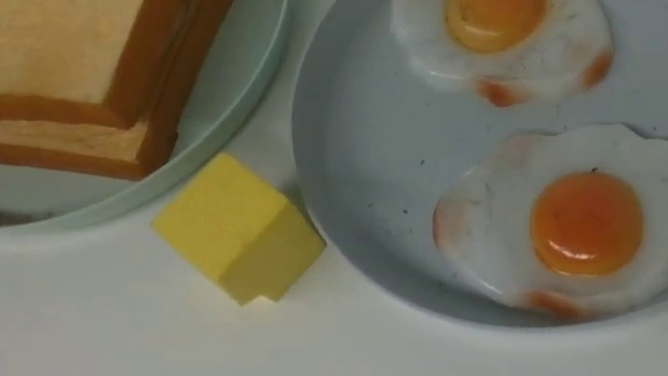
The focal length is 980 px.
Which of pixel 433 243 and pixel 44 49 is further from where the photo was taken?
pixel 44 49

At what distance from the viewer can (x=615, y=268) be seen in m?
0.300

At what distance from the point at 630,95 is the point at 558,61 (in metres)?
0.029

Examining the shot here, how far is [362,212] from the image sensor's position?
0.345 meters

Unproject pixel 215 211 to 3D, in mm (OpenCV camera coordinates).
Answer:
(-38, 8, 327)

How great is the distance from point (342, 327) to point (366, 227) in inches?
1.41

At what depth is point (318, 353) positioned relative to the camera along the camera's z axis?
330mm

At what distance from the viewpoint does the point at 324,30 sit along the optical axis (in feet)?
1.219

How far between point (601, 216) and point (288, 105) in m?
0.136

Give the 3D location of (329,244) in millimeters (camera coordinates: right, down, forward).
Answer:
(-1, 20, 349)

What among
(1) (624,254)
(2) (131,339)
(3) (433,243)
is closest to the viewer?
(1) (624,254)

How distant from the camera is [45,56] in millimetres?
373

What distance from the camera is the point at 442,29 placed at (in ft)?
1.202

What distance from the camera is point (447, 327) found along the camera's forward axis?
31.8 cm

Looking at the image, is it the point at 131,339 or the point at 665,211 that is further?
the point at 131,339

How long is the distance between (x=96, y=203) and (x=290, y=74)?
0.289ft

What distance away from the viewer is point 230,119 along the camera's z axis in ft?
1.219

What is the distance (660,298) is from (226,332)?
0.147m

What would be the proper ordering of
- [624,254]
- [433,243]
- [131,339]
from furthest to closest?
[131,339], [433,243], [624,254]

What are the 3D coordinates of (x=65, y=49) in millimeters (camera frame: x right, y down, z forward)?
(-95, -50, 371)

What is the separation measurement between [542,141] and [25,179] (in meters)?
0.204

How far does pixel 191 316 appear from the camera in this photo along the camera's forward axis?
13.90 inches
